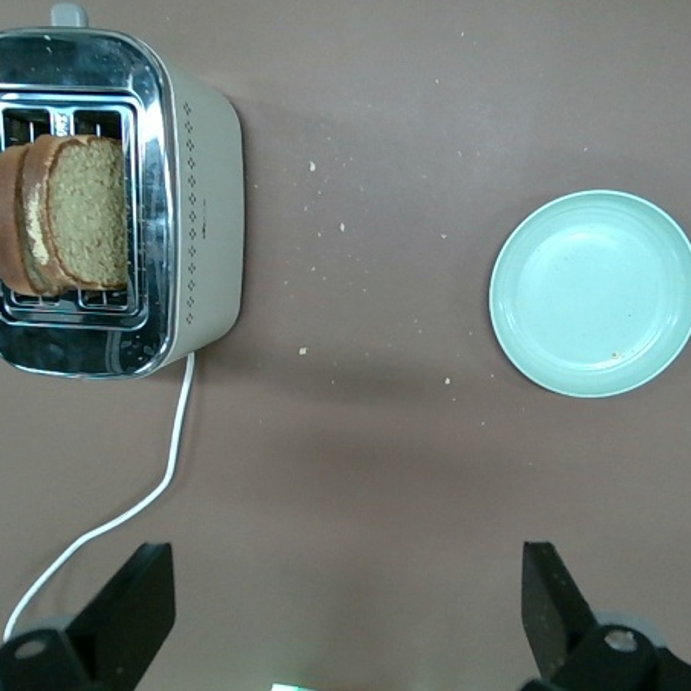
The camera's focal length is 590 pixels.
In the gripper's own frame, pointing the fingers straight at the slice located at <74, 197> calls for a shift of 20.1 centimeters left and 13.1 centimeters up.
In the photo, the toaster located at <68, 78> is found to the left of the gripper.
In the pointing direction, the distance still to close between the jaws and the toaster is 25.9 centimeters.
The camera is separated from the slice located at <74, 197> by 39.7 centimeters.
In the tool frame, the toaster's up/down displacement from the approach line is 21.4 centimeters up.
